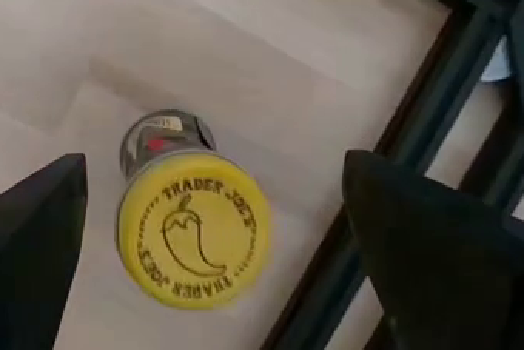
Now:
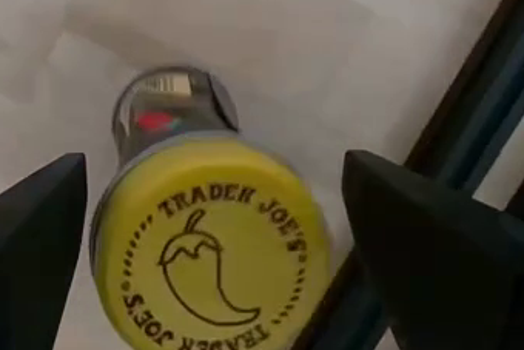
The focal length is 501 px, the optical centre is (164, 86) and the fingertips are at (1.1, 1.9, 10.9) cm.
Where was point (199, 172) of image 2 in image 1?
[188, 171]
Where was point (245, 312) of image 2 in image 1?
[217, 268]
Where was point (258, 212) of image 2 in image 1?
[225, 198]
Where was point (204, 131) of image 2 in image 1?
[190, 149]
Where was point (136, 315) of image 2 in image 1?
[146, 265]
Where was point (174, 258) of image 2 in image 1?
[171, 227]
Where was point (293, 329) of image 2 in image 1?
[247, 280]
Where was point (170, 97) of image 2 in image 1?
[167, 130]
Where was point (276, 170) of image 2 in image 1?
[236, 172]
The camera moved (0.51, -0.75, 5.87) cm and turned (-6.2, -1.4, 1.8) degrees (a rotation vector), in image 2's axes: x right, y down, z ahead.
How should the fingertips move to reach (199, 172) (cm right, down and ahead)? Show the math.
Match in image 1: (188, 171)
Lens distortion: small
Corrected for the turn = (188, 171) rotated by (6.2, 1.4, -1.8) degrees = (202, 115)
Disparity in y = 115 − 172 = -57 px
Pixels from centre = 115 − 86 = 29 px
Depth = (focal length × move down − pixels from centre × move ahead) / disparity = (501 × (-0.75) − 29 × 5.87) / (-57) = (-375.75 − 170.23) / (-57) = -545.98 / (-57) = 9.6 cm
Right of the camera = (x − centre x) × depth / focal length = (199 − 164) × 9.6 / 501 = 0.7 cm
Down from the camera = (y − centre y) × depth / focal length = (172 − 86) × 9.6 / 501 = 1.6 cm
Offset = (right, down, depth) − fingertips = (0.7, 1.6, 9.6) − (1.1, 1.9, 10.9) = (-0.4, -0.3, -1.3) cm
Is that point where the fingertips would close? yes
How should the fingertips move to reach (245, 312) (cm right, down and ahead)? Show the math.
Match in image 1: (217, 268)
Lens distortion: small
Corrected for the turn = (217, 268) rotated by (6.2, 1.4, -1.8) degrees = (232, 207)
Disparity in y = 207 − 312 = -105 px
Pixels from centre = 207 − 86 = 121 px
Depth = (focal length × move down − pixels from centre × move ahead) / disparity = (501 × (-0.75) − 121 × 5.87) / (-105) = (-375.75 − 710.27) / (-105) = -1086.02 / (-105) = 10.3 cm
Right of the camera = (x − centre x) × depth / focal length = (245 − 164) × 10.3 / 501 = 1.7 cm
Down from the camera = (y − centre y) × depth / focal length = (312 − 86) × 10.3 / 501 = 4.6 cm
Offset = (right, down, depth) − fingertips = (1.7, 4.6, 10.3) − (1.1, 1.9, 10.9) = (0.6, 2.7, -0.6) cm
Is that point where the fingertips would close? no
